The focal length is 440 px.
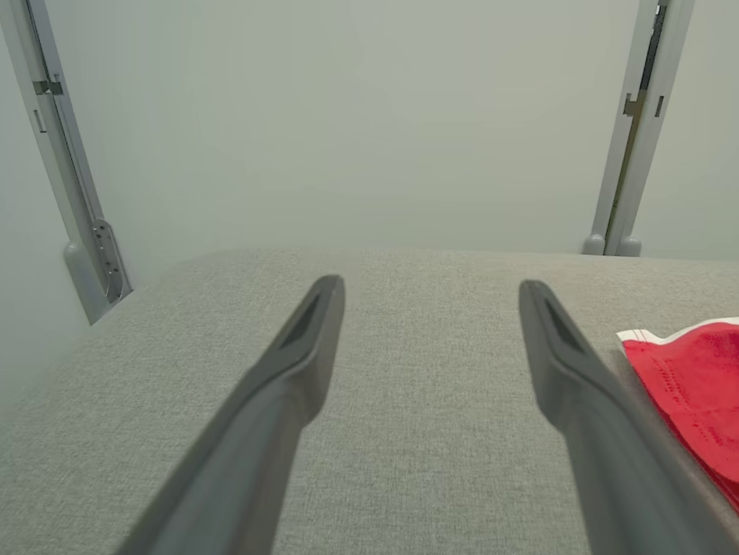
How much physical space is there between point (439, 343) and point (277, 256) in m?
0.227

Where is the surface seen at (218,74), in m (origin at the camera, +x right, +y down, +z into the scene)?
(-0.252, -0.342, 0.757)

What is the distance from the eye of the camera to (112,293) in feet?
3.006

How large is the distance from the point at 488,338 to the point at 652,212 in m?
0.651

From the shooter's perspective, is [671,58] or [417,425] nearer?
[417,425]

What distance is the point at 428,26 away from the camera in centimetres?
68.3

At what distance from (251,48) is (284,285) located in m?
0.506

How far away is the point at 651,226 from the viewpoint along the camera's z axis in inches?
30.92

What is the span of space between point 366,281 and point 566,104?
0.538 metres

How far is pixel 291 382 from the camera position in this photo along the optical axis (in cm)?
8.0

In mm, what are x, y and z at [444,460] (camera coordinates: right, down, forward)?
(42, 101, 240)

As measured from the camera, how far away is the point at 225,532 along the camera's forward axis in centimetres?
5.9

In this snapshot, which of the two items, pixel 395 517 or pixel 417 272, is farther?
pixel 417 272

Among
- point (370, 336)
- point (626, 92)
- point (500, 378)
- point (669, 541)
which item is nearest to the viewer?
point (669, 541)

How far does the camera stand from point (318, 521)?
219 mm

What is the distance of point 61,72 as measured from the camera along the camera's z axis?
781 mm

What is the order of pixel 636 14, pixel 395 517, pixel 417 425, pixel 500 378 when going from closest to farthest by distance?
pixel 395 517, pixel 417 425, pixel 500 378, pixel 636 14

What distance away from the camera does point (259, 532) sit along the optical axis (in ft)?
0.216

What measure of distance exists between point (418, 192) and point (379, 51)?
9.71 inches

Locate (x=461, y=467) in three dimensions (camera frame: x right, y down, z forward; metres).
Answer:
(0.050, 0.104, 0.237)

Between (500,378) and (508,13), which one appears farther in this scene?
(508,13)

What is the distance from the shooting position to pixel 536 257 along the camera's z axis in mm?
460

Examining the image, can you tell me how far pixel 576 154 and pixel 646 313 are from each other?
49.2cm
